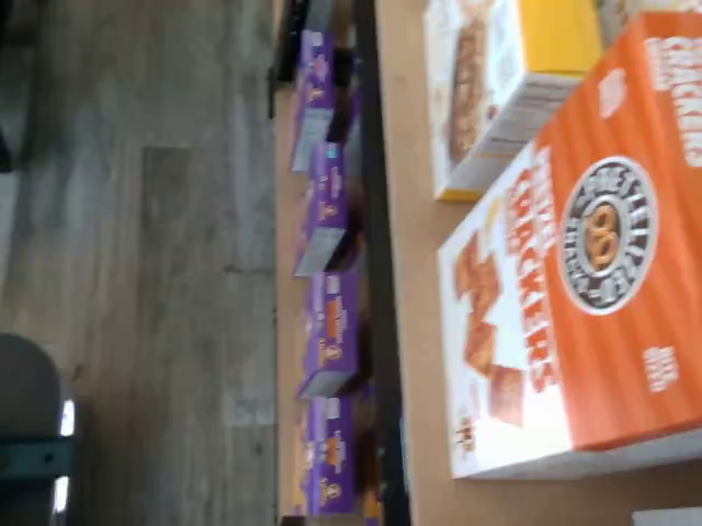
**How distant is the tan wooden top shelf @ x=422, y=275 from the surface at x=442, y=217 (cm)? Tell me briefly.**
Around 4.4 cm, point to point.

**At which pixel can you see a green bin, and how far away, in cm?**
I can't answer that: there isn't a green bin in the photo.

**What's the 3D distance the glossy orange cardboard box @ x=581, y=285 to the surface at x=98, y=409 (cm)? Tell me briefly.**
I get 92.5 cm.

**How much distance separates the camera from the surface at x=593, y=61 (cm)? Tell me briefly.**
About 31.6 cm.

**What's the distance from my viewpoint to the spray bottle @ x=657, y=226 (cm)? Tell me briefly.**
I can't see the spray bottle here.

